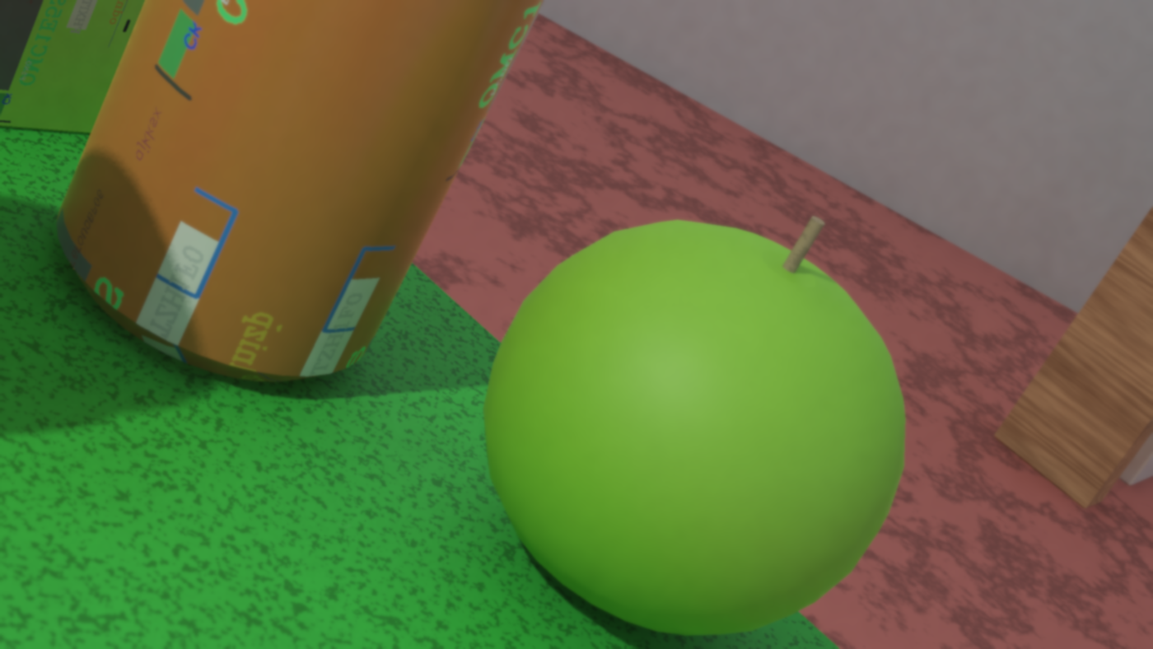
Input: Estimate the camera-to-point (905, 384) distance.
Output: Roughly 2.690m
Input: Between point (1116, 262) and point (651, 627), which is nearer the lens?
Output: Point (651, 627)
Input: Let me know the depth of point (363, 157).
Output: Roughly 0.321m
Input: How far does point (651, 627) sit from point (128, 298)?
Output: Roughly 0.109m
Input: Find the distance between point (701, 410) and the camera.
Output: Roughly 0.299m
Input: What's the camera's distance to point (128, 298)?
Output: Roughly 0.333m
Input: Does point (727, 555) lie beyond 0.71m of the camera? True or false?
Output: False
